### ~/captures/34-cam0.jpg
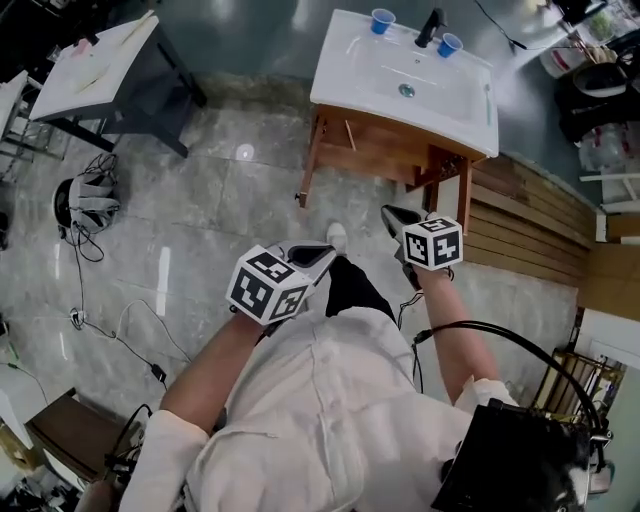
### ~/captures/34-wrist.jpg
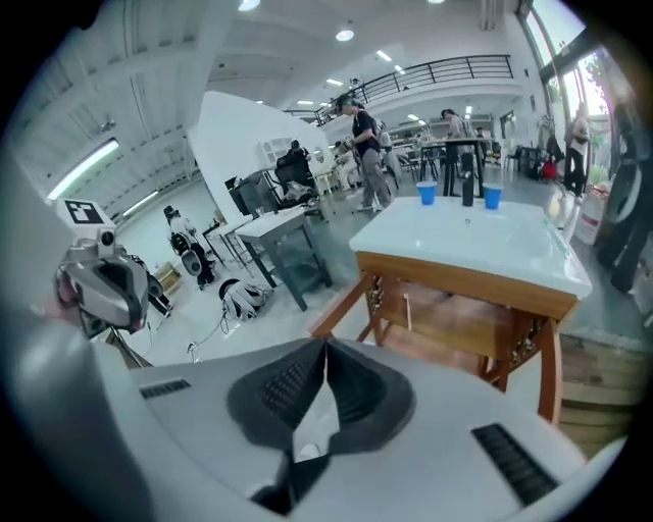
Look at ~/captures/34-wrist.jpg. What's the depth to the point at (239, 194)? Estimated at 2.39 m.
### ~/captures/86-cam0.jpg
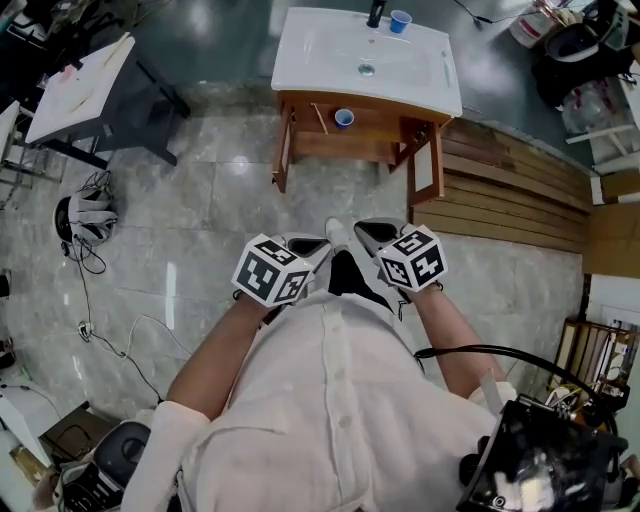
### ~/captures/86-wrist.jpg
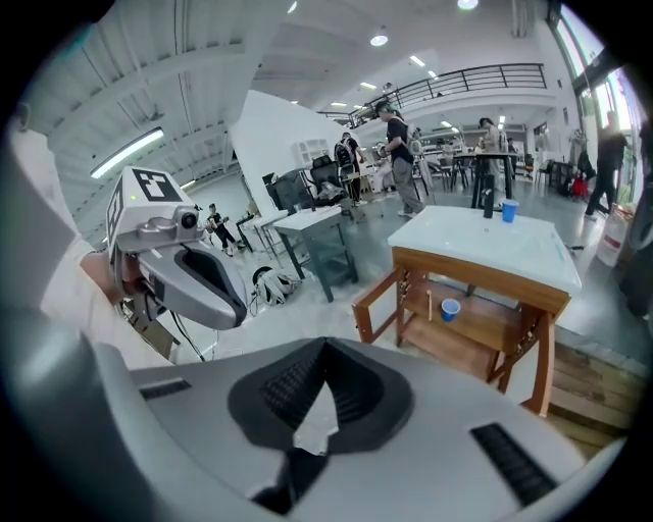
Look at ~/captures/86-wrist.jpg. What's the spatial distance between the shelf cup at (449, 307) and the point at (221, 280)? I'd say 0.74 m.
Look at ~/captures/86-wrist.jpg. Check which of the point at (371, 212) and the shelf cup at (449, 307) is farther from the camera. the point at (371, 212)
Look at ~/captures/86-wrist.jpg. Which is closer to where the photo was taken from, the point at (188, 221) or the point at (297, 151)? The point at (188, 221) is closest.
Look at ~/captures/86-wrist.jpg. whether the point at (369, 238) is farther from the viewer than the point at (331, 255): yes
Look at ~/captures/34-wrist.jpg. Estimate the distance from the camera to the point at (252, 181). 2.14 m, roughly.
